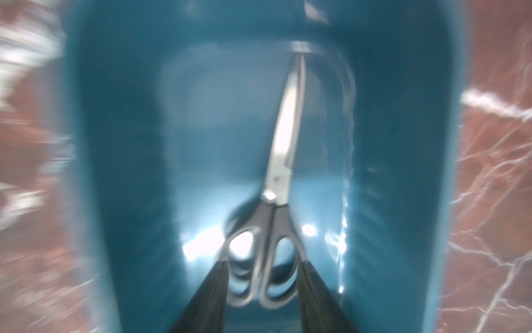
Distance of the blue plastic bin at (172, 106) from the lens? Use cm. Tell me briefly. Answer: The blue plastic bin at (172, 106) sits about 13.6 cm away.
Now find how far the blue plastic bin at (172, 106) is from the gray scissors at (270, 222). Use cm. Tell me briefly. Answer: About 10.8 cm apart.
